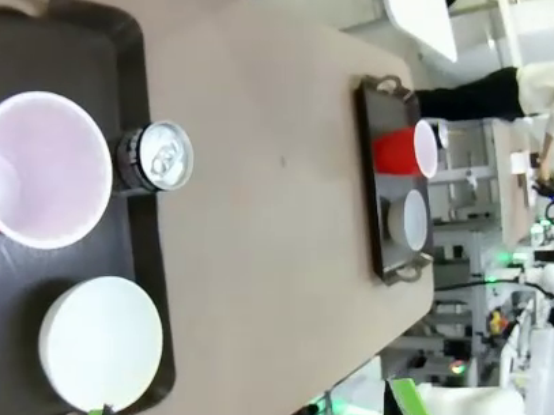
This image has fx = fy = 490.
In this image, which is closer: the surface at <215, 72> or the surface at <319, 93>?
the surface at <215, 72>
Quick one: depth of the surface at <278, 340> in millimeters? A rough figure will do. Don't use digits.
six hundred sixty-three millimetres
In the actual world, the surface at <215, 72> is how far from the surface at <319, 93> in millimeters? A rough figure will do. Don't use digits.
two hundred thirty-three millimetres
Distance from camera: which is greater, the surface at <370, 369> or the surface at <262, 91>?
the surface at <370, 369>
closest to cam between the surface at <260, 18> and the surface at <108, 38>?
the surface at <108, 38>
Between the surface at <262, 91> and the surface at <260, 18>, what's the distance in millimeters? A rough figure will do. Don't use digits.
one hundred eleven millimetres
